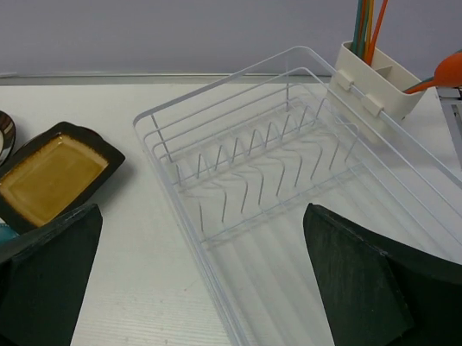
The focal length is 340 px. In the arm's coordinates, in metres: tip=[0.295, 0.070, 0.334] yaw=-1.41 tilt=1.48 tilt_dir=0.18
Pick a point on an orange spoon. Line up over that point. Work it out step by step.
Orange spoon: pixel (457, 70)
Where the gripper would land: (243, 337)
Gap right in the picture ≈ 0.258 m
Gap up in the picture ≈ 0.231 m
Picture right, in the arm's axes = (cos(yaw), sin(yaw)) = (cos(-1.41), sin(-1.41)) = (0.160, -0.987)
Picture up, in the arm's axes = (-sin(yaw), cos(yaw)) = (0.987, 0.160)
Move = gap right * picture right + gap up * picture up = 0.258 * (0.160, -0.987) + 0.231 * (0.987, 0.160) = (0.269, -0.218) m
Goal = tip + move = (0.295, 0.070) + (0.269, -0.218) = (0.564, -0.148) m
Distance to move = sqrt(0.269^2 + (-0.218)^2) = 0.346 m
Lined up to begin with (within 0.02 m)? 0.346 >= 0.02, so no
